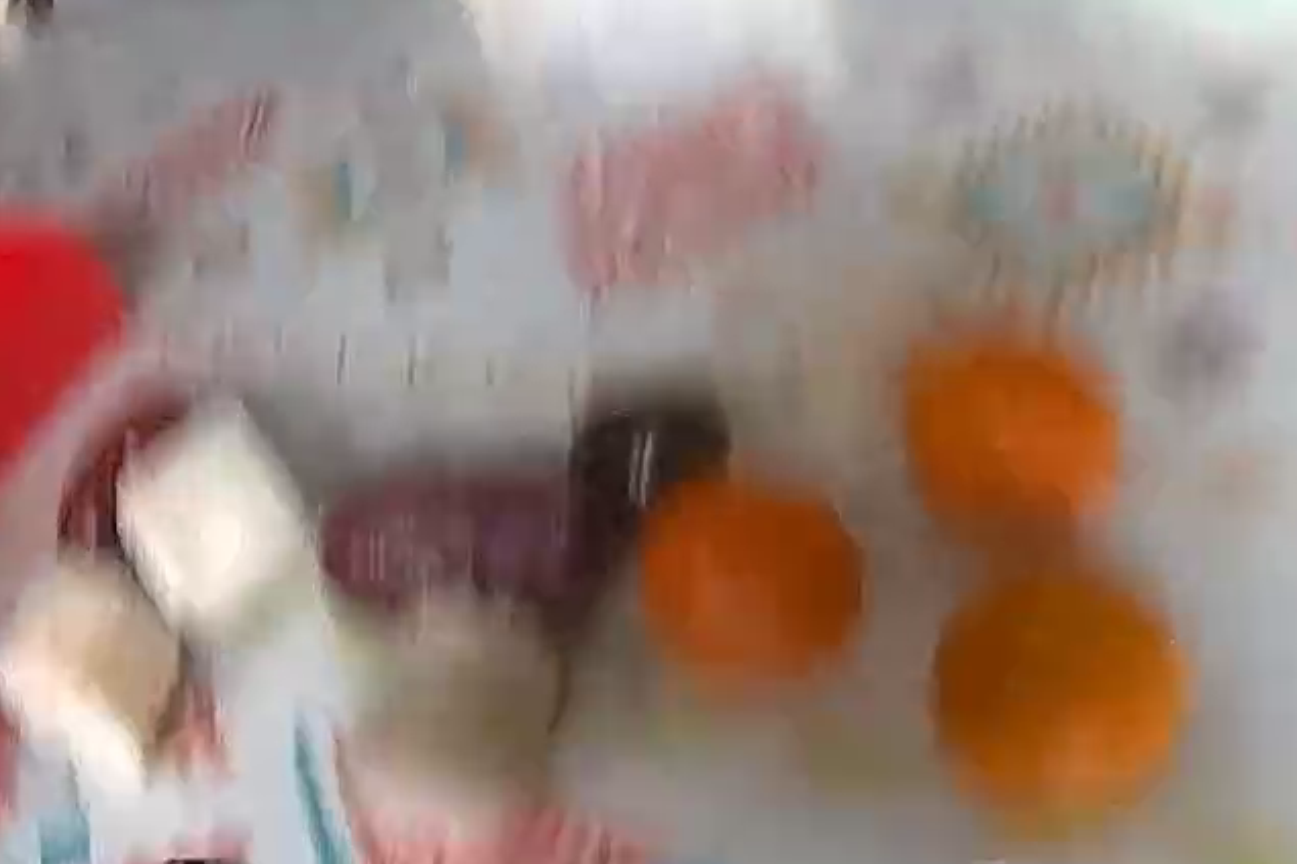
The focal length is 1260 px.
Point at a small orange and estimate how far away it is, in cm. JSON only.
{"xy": [742, 574], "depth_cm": 18.3}
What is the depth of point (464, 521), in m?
0.203
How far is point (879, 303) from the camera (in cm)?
25.3
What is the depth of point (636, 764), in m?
0.199
